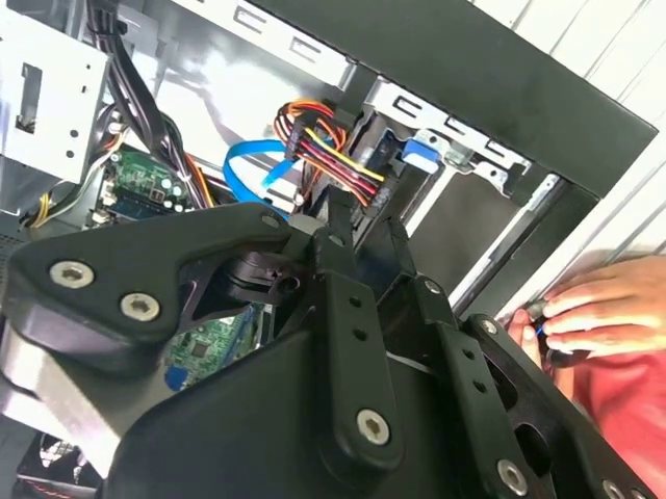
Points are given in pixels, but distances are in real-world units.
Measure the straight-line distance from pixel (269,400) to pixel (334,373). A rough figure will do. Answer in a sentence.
The vector from pixel (269,400) to pixel (334,373) has a length of 1 cm.
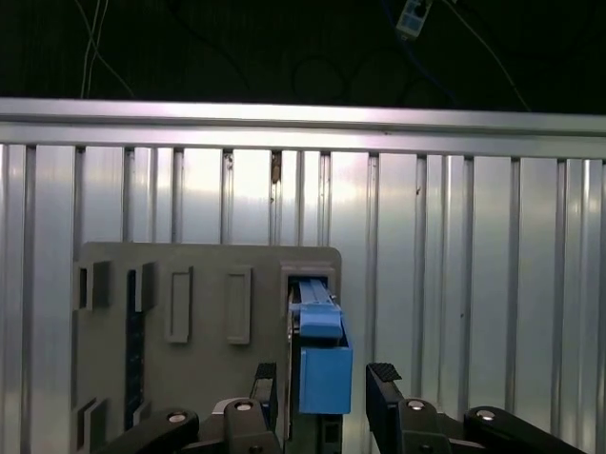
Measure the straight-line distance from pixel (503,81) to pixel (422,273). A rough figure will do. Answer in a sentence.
The vector from pixel (503,81) to pixel (422,273) has a length of 113 cm.
